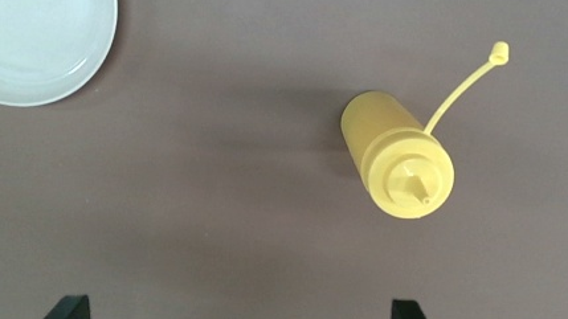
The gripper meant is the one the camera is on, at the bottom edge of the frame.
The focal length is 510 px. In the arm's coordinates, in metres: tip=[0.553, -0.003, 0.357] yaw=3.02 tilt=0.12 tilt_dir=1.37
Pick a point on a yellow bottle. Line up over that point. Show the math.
Yellow bottle: at (405, 170)
Going straight down, the gripper lands at: (267, 101)
Error right in the picture ≈ 0.101 m
Error up in the picture ≈ -0.020 m
Picture right, in the arm's axes = (cos(yaw), sin(yaw)) = (cos(3.02), sin(3.02)) = (-0.993, 0.121)
Picture up, in the arm's axes = (-sin(yaw), cos(yaw)) = (-0.121, -0.993)
Move = error right * picture right + error up * picture up = 0.101 * (-0.993, 0.121) + (-0.020) * (-0.121, -0.993) = (-0.098, 0.032) m
Target = tip + move = (0.553, -0.003) + (-0.098, 0.032) = (0.455, 0.029) m
Distance to move = sqrt((-0.098)^2 + 0.032^2) = 0.103 m
Already lined up (within 0.02 m)? 0.103 >= 0.02, so no
